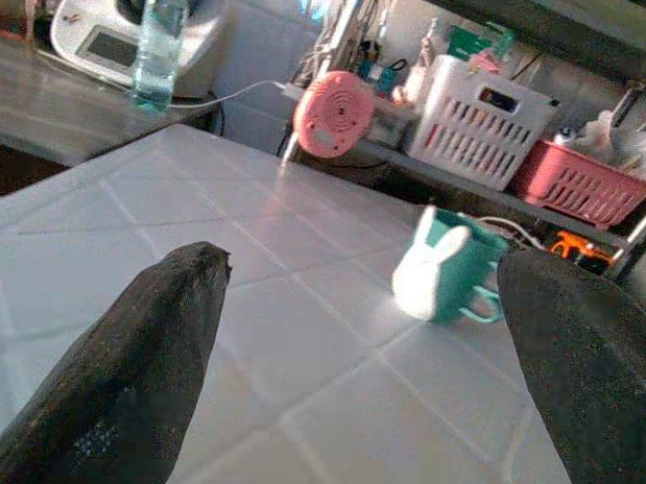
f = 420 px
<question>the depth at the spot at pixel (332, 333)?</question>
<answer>12.9 in.</answer>
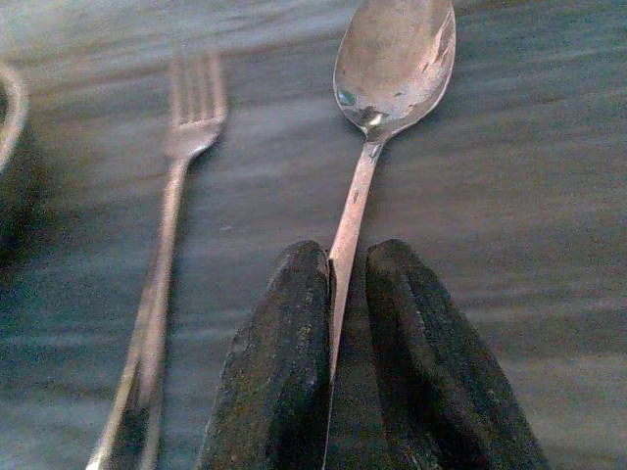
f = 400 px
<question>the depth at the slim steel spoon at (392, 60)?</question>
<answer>5.3 in.</answer>
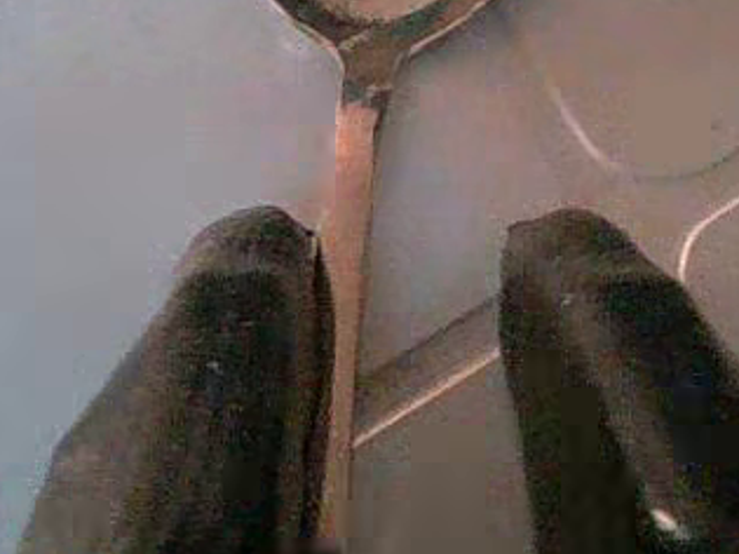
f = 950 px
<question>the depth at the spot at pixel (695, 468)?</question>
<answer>2.5 in.</answer>
